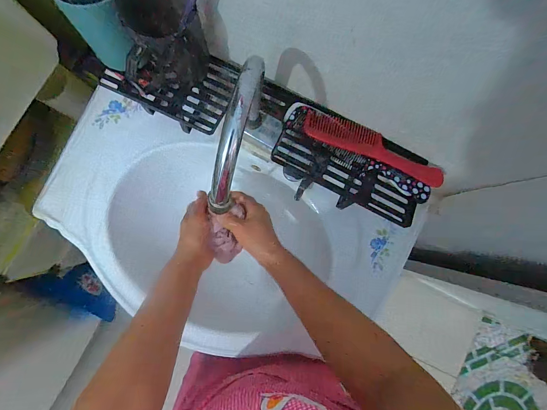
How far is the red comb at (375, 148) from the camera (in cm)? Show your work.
Edge pixels: (305, 119), (444, 176)
True span ≈ 20.7 cm
Span in pixels = sqrt((444 - 305)^2 + (176 - 119)^2) = 150 px
Focal length ≈ 280 px
Depth = focal length * true span / span in pixels = 280 * 20.7 / 150 = 38.6 cm
